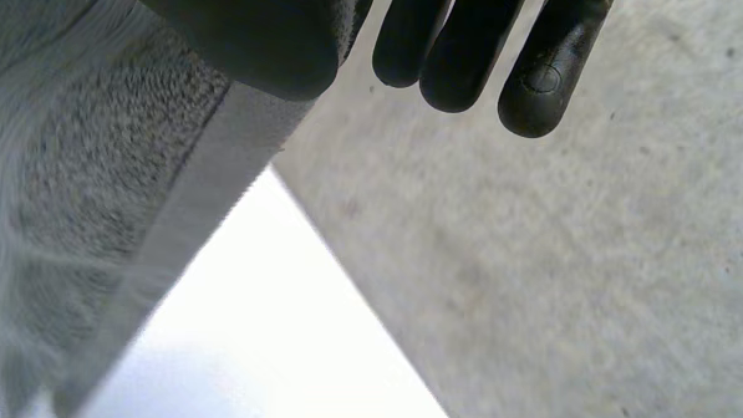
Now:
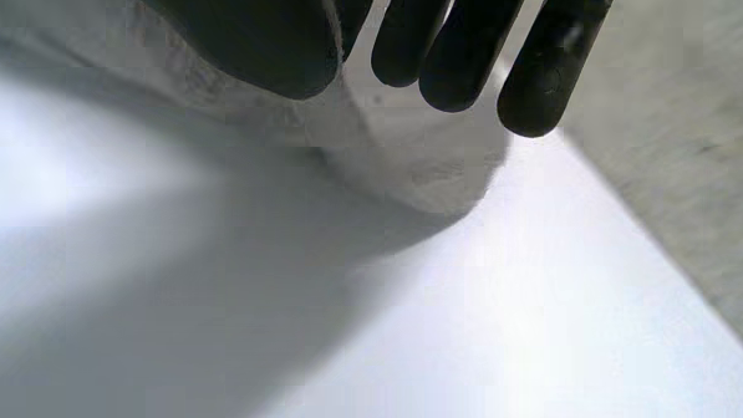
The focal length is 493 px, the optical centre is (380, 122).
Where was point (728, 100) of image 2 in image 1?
[462, 270]
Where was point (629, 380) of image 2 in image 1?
out of view
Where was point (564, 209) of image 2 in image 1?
[336, 364]
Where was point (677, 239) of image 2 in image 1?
[434, 374]
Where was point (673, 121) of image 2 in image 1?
[429, 283]
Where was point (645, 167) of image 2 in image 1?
[412, 317]
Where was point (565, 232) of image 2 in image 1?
[332, 385]
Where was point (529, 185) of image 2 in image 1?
[307, 348]
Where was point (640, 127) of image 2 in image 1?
[408, 286]
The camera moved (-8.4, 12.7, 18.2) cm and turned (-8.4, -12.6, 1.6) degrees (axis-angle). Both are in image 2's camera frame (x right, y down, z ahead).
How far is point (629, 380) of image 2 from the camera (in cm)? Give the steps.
In image 1: out of view, so can't triangulate
Depth: about 36.5 cm
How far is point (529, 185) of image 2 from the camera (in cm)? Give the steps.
In image 1: (307, 348)
Lens distortion: small
With the camera's turn undone = (307, 348) rotated by (8.4, 12.6, -1.6) degrees = (422, 264)
Parallax in x = 422 - 529 = -107 px
Pixels from centre = 422 - 380 = 42 px
Depth = (focal length * move right - pixels from centre * move ahead) / parallax = (493 * (-8.4) - 42 * 18.2) / (-107) = (-4141.2 - 764.4) / (-107) = -4905.6 / (-107) = 45.8 cm
